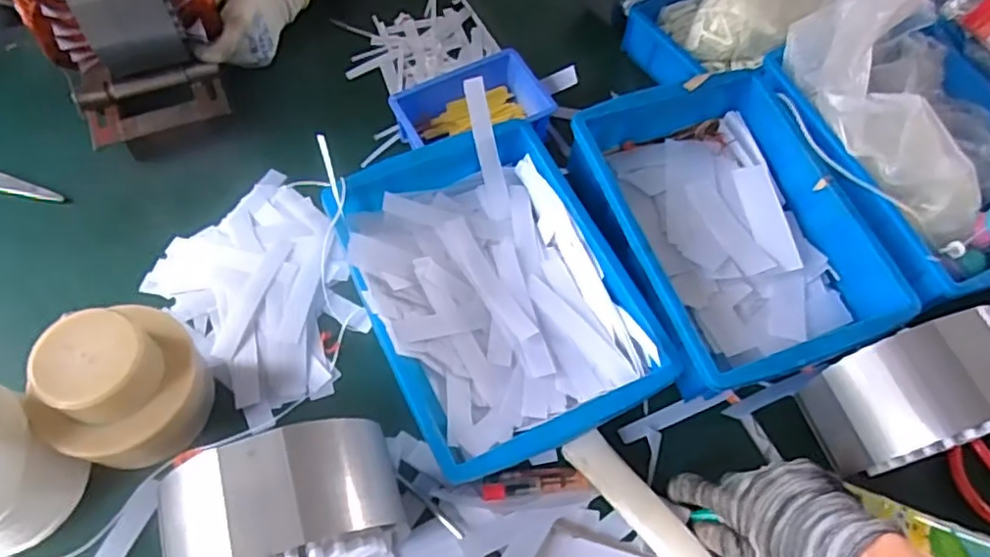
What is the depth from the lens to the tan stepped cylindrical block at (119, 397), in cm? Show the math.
Edge pixels: (25, 387), (215, 387)
True span across the line of sight: about 14.0 cm
Apparent span = 215 - 25 = 190 px
Focal length: about 650 px
Distance from the camera = focal length * true span / apparent span = 650 * 14.0 / 190 = 47.9 cm
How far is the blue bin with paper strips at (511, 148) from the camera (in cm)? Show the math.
Edge pixels: (429, 144), (575, 439)
True span across the line of sight: about 28.2 cm
Apparent span = sqrt((575 - 429)^2 + (439 - 144)^2) = 329 px
Distance from the camera = focal length * true span / apparent span = 650 * 28.2 / 329 = 55.7 cm
